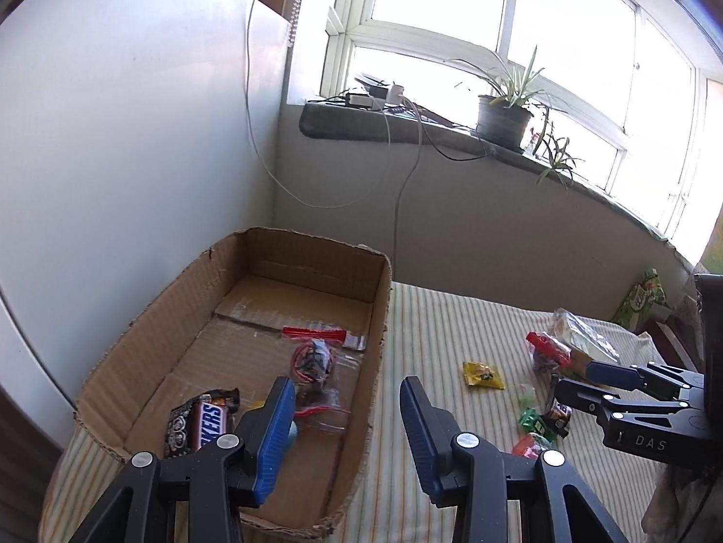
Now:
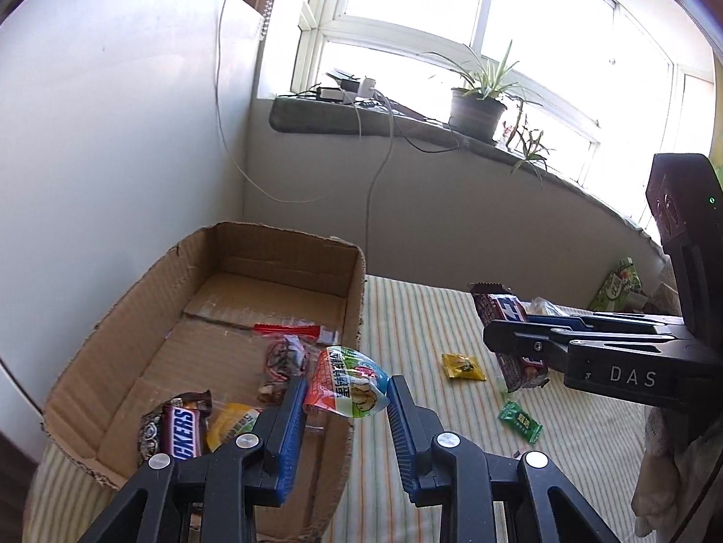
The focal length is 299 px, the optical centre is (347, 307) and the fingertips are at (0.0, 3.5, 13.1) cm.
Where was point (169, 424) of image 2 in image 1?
[198, 418]
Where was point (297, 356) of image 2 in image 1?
[323, 359]
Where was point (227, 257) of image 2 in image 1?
[258, 261]
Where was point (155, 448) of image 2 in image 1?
[183, 440]
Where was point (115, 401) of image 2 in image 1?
[145, 395]
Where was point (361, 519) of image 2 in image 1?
[375, 516]
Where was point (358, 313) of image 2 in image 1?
[383, 320]
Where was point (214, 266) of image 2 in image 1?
[245, 269]
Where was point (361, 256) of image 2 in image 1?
[388, 265]
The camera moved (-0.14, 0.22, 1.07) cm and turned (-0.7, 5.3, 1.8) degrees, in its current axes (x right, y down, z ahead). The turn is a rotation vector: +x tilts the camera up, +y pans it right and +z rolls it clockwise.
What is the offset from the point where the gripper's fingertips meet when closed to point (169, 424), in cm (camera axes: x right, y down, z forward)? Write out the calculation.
In image 1: (198, 418)
Lens distortion: too large to triangulate
Depth by eye: about 15.1 cm
Right of the camera: about -11.0 cm
Down from the camera: about 7.3 cm
From the fingertips = (right, down, depth) - fingertips = (-11.0, 7.3, 15.1) - (0.0, 3.5, 13.1) = (-11.0, 3.8, 2.0) cm
Is that point where the fingertips would close? no
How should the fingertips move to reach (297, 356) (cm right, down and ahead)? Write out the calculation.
In image 1: (323, 359)
Lens distortion: small
With the camera's turn undone = (323, 359) rotated by (0.7, -5.3, -1.8) degrees = (297, 357)
Parallax in y = 357 - 356 = 1 px, too small to triangulate
Depth by eye: about 20.6 cm
Right of the camera = (x - centre x) * depth / focal length = (297 - 347) * 20.6 / 299 = -3.4 cm
Down from the camera = (y - centre y) * depth / focal length = (356 - 307) * 20.6 / 299 = 3.4 cm
From the fingertips = (right, down, depth) - fingertips = (-3.4, 3.4, 20.6) - (0.0, 3.5, 13.1) = (-3.4, -0.1, 7.5) cm
Is that point where the fingertips would close? no
